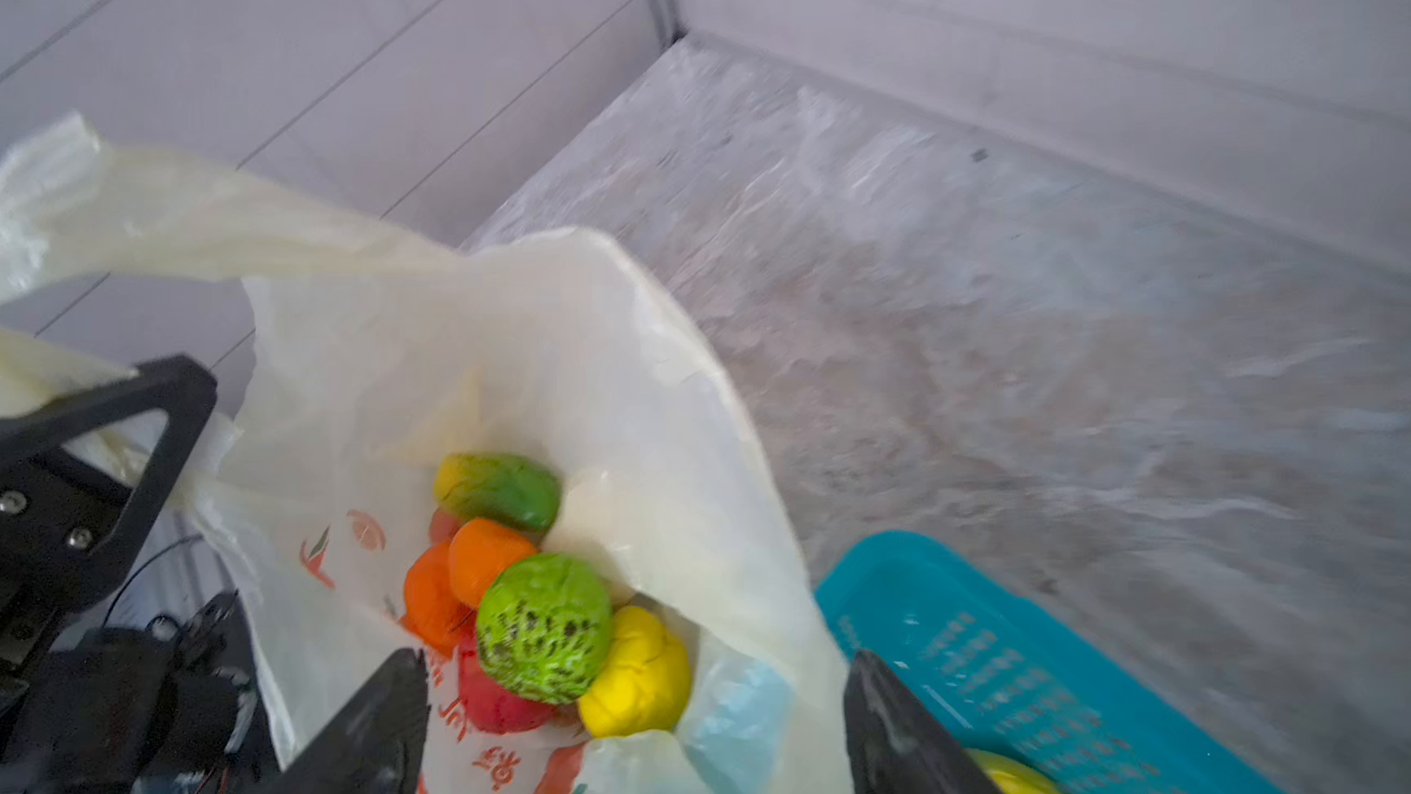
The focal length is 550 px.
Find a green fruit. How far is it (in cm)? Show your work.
Location: (543, 619)
Edge pixels: (481, 606), (608, 646)
Size in pixels = √((608 - 481)² + (646 - 606)²) = 133 px
Real size ≈ 7.0 cm
Distance from the camera = focal length × real size / size in pixels = 550 × 7.0 / 133 = 28.9 cm
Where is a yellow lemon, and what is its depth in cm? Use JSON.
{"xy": [635, 701], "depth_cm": 27.4}
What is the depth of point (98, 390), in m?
0.17
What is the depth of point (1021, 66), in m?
0.41
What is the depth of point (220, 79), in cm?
49.2
